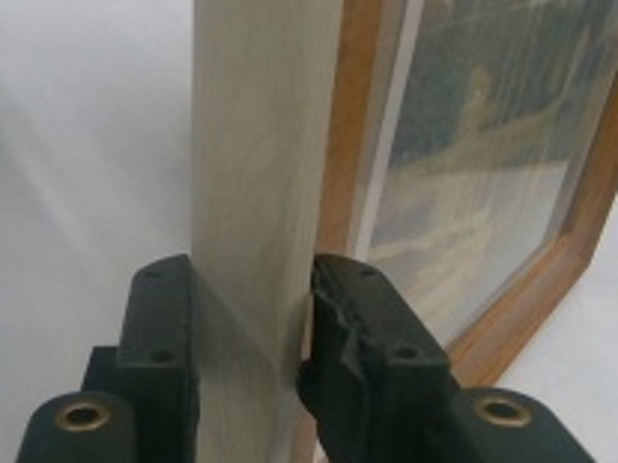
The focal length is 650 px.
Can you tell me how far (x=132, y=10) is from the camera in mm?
360

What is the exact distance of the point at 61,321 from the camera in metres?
0.196

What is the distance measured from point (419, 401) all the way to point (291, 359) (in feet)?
0.079

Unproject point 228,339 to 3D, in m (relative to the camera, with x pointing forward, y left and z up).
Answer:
(0.097, 0.012, -0.016)

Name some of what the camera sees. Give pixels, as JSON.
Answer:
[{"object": "glass", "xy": [491, 115]}]

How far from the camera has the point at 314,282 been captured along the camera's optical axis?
0.097 meters

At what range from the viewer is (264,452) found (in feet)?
0.326

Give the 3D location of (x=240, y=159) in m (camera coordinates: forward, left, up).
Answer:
(0.086, 0.009, 0.009)

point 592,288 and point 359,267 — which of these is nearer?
point 359,267

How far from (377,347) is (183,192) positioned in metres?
0.196

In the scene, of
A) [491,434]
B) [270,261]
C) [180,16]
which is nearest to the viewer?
[491,434]

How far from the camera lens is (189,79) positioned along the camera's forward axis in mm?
329

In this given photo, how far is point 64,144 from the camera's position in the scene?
0.258m

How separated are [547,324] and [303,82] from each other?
24.7 centimetres

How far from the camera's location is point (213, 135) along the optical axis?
0.284 ft

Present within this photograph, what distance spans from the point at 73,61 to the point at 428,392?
0.919 feet

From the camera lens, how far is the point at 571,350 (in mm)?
290

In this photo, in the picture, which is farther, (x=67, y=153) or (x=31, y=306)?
(x=67, y=153)
